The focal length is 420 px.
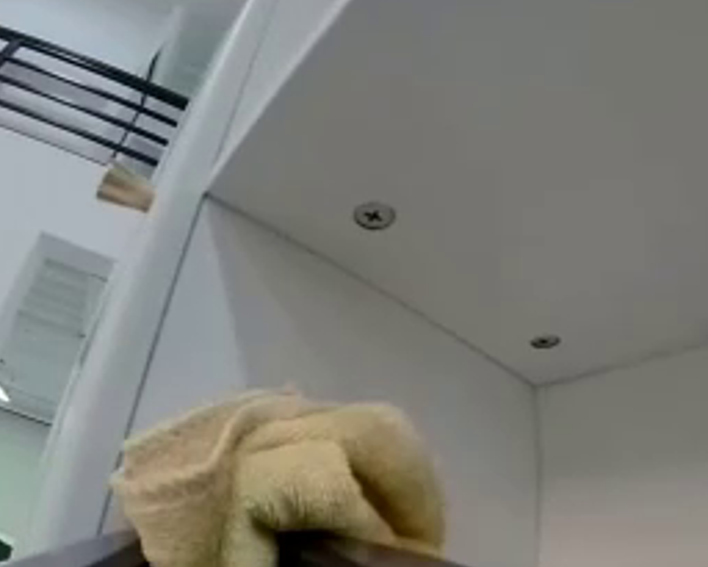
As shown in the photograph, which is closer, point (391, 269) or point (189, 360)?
point (189, 360)

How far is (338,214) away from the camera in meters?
0.153

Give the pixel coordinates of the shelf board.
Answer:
[654,103]

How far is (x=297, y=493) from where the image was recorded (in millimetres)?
83

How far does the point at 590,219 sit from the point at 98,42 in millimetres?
3466

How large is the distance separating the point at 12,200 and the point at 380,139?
6.066 ft

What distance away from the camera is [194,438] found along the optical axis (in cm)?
8.8

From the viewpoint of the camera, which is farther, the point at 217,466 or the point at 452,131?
the point at 452,131

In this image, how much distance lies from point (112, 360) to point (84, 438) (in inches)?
0.94

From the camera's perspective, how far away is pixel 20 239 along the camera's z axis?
129.0 centimetres

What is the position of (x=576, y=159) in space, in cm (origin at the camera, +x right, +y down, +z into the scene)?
(6.8, -3.8, 12.5)

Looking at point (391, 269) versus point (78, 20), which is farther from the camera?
point (78, 20)

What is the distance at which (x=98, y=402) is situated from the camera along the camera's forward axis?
0.315ft

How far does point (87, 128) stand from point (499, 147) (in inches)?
101.37

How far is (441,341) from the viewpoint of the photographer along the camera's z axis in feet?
0.697

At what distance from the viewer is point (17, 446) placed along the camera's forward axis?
3927mm

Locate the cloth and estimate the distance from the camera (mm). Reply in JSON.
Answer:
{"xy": [261, 496], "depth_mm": 80}

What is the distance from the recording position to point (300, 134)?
4.92 inches

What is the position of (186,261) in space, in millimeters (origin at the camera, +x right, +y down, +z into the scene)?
(-56, -8, 133)
